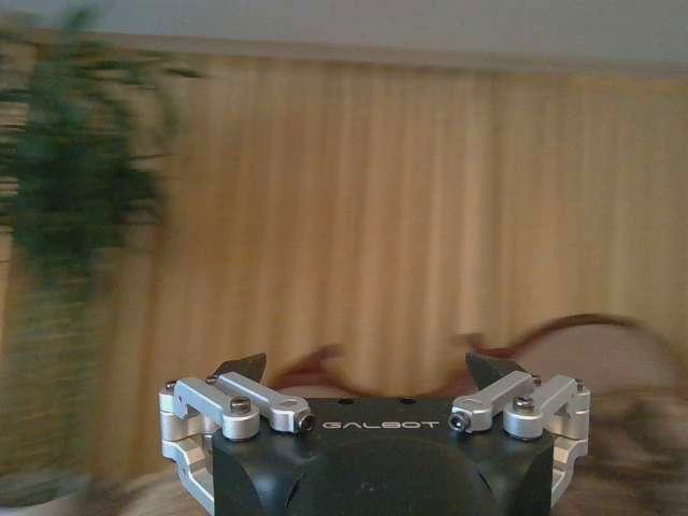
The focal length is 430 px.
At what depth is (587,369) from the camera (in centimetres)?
112.6

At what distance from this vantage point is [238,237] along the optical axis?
4.902ft

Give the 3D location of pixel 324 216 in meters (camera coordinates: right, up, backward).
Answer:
(-0.078, 0.165, -1.503)

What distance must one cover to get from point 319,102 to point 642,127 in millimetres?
1104

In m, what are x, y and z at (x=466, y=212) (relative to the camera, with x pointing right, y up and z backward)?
(0.412, 0.175, -1.454)

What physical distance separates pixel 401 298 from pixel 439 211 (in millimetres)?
337

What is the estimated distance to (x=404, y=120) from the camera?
151.6cm

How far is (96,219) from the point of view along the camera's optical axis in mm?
1016

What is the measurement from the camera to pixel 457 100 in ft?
4.941

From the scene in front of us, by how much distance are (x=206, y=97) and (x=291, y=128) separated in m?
0.333

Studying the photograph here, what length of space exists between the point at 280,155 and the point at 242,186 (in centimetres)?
17.5

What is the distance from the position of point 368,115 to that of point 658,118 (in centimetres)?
97.6

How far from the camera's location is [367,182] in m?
1.516

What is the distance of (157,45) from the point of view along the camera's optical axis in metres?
1.468

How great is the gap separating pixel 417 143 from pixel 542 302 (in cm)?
69.2

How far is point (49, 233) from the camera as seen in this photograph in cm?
105.3

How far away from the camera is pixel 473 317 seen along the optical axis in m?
1.362

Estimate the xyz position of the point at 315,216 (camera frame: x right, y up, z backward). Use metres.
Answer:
(-0.108, 0.165, -1.498)
